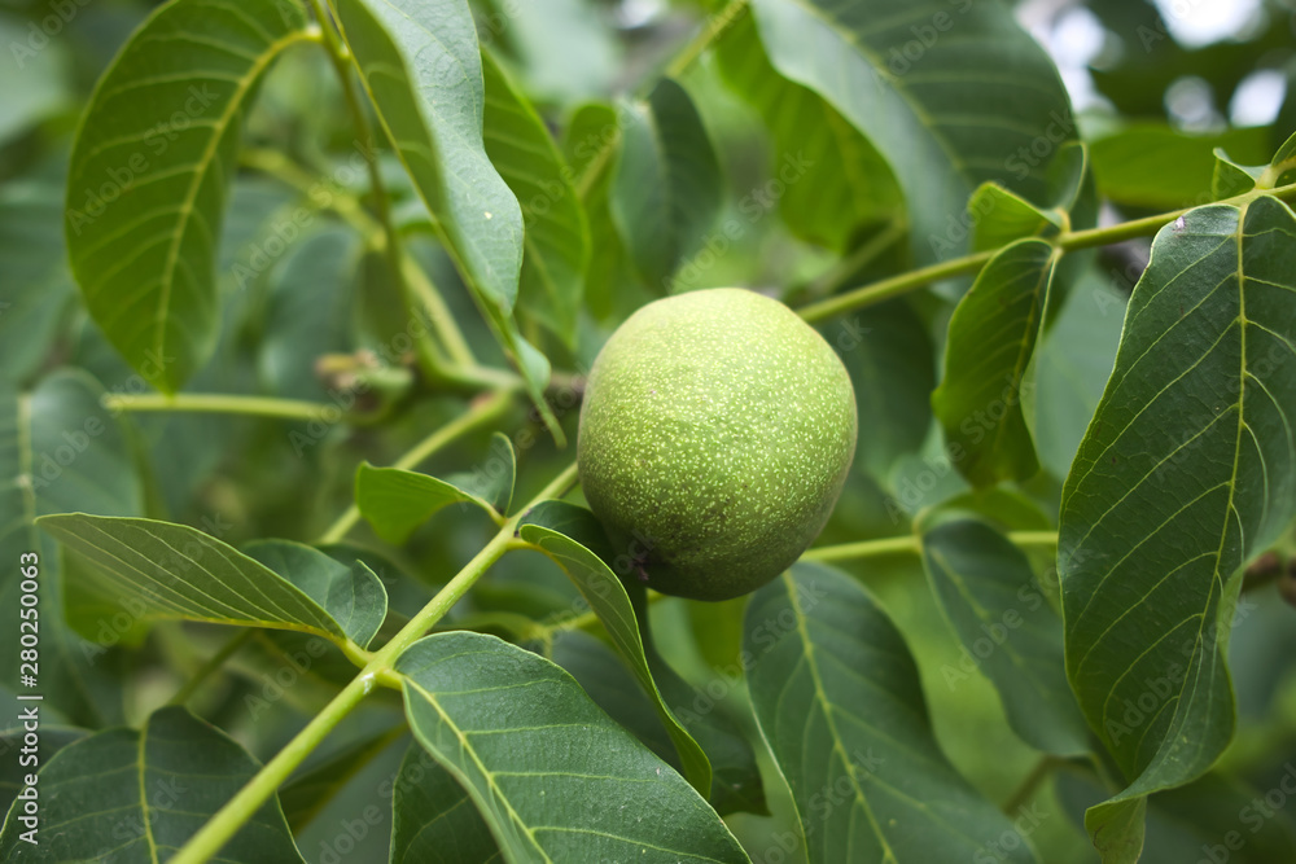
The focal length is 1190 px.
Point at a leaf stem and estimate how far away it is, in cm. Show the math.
Location: (910, 547)
Edges: (801, 557), (1055, 534)
Apparent size = √((1055 - 801)² + (557 - 534)²) = 255 px
Physical size ≈ 4.8 cm
Distance from the camera = focal length × physical size / apparent size = 1190 × 4.8 / 255 = 22.4 cm
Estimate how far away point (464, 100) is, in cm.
15.9
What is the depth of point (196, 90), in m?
0.212
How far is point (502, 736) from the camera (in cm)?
15.8
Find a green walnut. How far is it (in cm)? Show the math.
Location: (714, 441)
Edges: (686, 596), (740, 290)
Apparent size = √((740 - 686)² + (596 - 290)²) = 311 px
Physical size ≈ 4.6 cm
Distance from the camera = focal length × physical size / apparent size = 1190 × 4.6 / 311 = 17.6 cm
